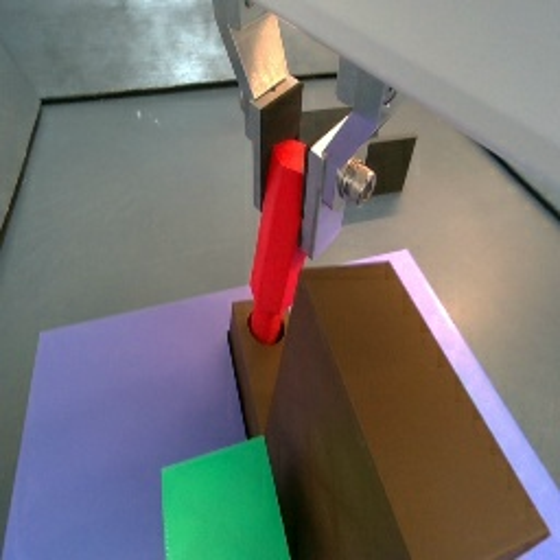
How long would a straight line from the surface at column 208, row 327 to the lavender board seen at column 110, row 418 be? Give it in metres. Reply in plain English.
distance from the surface at column 208, row 327 to the lavender board seen at column 110, row 418 is roughly 0.059 m

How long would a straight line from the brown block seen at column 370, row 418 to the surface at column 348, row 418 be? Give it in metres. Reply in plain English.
distance from the brown block seen at column 370, row 418 to the surface at column 348, row 418 is roughly 0.005 m

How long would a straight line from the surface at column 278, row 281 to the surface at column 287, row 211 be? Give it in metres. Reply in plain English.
distance from the surface at column 278, row 281 to the surface at column 287, row 211 is roughly 0.029 m

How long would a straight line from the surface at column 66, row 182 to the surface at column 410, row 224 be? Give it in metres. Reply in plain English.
distance from the surface at column 66, row 182 to the surface at column 410, row 224 is roughly 0.353 m

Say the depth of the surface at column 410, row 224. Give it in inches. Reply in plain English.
The estimated depth of the surface at column 410, row 224 from the camera is 13.5 in.

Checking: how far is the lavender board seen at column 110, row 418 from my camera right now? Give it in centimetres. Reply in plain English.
The lavender board seen at column 110, row 418 is at a depth of 15.9 cm.

